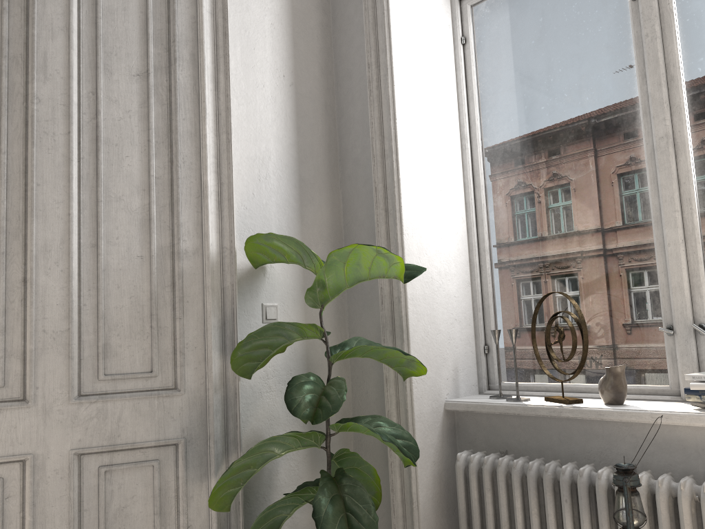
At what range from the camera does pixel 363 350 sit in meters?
2.21

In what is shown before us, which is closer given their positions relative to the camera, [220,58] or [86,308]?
[86,308]

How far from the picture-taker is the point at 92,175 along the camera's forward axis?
2.22 meters

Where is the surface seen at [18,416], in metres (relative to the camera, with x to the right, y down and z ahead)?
(-1.11, 0.49, 2.03)

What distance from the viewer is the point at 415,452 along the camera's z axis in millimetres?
2102

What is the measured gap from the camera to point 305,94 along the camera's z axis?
2750 millimetres

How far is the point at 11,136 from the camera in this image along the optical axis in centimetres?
214

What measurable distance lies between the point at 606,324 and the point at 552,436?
499 mm

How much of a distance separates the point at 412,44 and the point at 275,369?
1555 mm

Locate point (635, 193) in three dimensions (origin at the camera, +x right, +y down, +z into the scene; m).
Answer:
(1.10, -0.29, 2.37)

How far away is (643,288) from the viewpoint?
2334mm

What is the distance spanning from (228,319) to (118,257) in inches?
18.0

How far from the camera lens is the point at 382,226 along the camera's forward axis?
2596mm

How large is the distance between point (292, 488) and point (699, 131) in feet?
6.73

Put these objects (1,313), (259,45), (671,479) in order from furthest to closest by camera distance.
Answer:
(259,45), (1,313), (671,479)

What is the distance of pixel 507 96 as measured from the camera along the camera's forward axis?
110 inches

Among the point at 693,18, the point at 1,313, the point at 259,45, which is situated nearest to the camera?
the point at 1,313

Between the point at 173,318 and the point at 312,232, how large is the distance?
2.40 ft

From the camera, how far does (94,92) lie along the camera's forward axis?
2.26 m

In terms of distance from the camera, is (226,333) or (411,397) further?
(411,397)

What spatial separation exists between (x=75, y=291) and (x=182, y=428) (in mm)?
615

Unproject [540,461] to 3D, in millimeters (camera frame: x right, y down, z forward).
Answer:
(685, 699, 2222)

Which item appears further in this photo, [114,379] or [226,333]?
[226,333]
